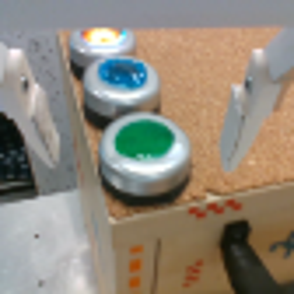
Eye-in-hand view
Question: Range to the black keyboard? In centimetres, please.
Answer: 186.0 centimeters.

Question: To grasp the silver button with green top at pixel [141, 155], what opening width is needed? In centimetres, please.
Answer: 6.6 centimeters.

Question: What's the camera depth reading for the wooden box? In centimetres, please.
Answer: 32.6 centimeters.

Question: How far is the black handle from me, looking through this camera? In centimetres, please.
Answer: 31.1 centimeters.

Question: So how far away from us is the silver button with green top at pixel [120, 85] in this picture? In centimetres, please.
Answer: 31.4 centimeters.

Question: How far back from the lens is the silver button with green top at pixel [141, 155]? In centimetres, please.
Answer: 26.2 centimeters.

